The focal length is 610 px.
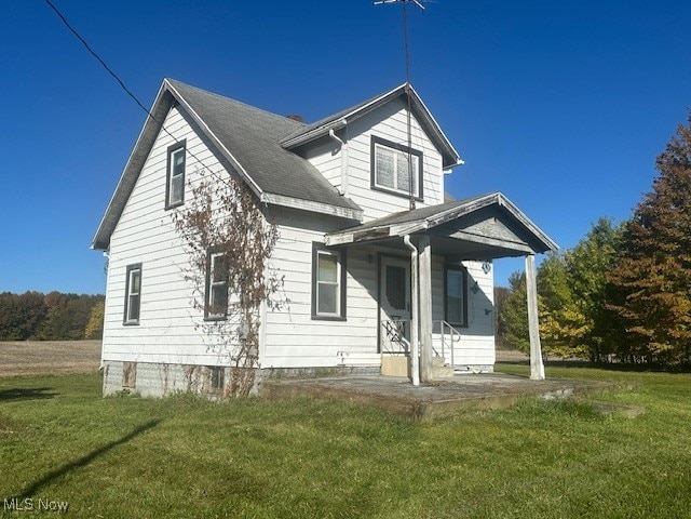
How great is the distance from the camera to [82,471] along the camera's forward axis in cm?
596

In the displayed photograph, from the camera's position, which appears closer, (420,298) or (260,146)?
(420,298)

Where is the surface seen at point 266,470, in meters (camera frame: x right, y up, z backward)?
(-0.76, -2.01, -5.79)

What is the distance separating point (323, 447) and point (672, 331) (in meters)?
22.4

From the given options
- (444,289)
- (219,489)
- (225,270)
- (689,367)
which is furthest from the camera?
(689,367)

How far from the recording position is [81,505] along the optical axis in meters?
4.91

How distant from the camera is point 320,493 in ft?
16.8

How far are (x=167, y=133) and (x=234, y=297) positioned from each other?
5405 millimetres

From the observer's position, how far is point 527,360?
1524 inches

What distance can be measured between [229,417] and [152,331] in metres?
6.64

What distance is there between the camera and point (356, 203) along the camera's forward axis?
13164 millimetres

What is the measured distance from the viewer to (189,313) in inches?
522

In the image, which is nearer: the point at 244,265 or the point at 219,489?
the point at 219,489

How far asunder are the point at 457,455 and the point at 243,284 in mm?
6519

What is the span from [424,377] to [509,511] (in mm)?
5501

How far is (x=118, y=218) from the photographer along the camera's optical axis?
1681cm

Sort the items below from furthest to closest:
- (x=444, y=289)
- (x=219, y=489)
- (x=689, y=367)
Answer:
(x=689, y=367)
(x=444, y=289)
(x=219, y=489)

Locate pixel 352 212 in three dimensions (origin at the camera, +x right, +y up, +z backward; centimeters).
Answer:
(15, 97, -1259)

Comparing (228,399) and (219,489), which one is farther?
(228,399)

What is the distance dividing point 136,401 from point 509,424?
769 cm

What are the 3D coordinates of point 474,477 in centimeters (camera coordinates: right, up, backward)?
(117, -198, -553)

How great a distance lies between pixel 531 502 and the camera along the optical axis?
480 cm

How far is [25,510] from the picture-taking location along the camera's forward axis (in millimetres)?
4777
